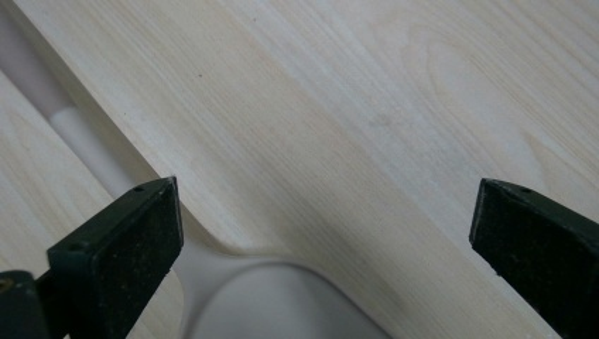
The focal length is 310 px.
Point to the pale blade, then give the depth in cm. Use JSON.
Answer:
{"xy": [283, 300], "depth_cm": 15.5}

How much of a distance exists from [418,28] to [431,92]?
0.119 ft

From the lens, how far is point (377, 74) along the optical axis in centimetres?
16.6

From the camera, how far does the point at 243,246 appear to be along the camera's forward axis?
0.522 ft

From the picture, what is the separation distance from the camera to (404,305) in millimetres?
156

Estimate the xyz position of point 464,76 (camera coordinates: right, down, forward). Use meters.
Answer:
(0.089, -0.050, 0.165)

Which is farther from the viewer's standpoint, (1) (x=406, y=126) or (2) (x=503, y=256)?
(1) (x=406, y=126)

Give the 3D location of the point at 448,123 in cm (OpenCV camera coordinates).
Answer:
(7.9, -2.4, 16.3)

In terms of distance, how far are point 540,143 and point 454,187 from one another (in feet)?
0.170

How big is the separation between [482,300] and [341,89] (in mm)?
131

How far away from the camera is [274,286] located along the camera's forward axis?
0.156 meters

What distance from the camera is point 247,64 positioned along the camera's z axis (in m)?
0.167

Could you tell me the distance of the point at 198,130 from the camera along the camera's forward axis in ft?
0.537

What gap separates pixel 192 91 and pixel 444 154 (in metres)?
0.138

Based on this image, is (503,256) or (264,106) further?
(264,106)

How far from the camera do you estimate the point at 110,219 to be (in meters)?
0.067

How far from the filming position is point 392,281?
0.514 feet
